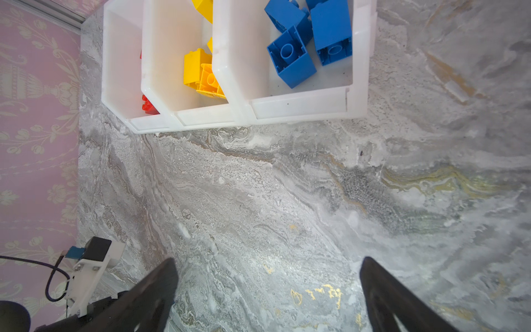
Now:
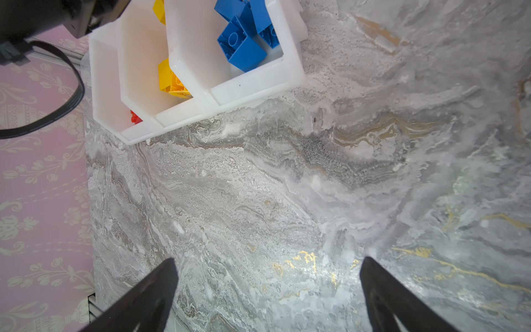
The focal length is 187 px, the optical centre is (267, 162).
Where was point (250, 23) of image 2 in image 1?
[305, 35]
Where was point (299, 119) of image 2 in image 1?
[343, 149]
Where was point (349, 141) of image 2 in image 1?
[399, 184]
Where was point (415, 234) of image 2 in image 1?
[459, 294]
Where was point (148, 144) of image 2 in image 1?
[158, 135]
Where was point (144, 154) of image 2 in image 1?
[151, 145]
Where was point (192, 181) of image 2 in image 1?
[206, 186]
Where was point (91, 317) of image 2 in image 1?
[69, 301]
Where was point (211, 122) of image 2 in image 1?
[237, 128]
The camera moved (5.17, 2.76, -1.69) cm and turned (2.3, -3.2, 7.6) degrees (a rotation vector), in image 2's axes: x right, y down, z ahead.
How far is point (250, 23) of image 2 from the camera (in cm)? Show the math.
Same point in image 1: (305, 35)
Lens distortion: small, but non-square pixels can throw off triangulation
Depth by eye ≈ 21.0 cm
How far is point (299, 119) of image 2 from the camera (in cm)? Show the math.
Same point in image 1: (343, 149)
Lens distortion: small
Without the rotation = (343, 149) rotated by (-2.3, 3.2, -7.6) degrees = (353, 145)
Shift in x = 353 − 299 = 54 px
Pixels from centre = 353 − 267 = 86 px
Depth = (focal length × move right − pixels from centre × move ahead) / shift = (187 × 5.17 − 86 × (-1.69)) / 54 = (966.79 − (-145.34)) / 54 = 1112.13 / 54 = 20.6 cm
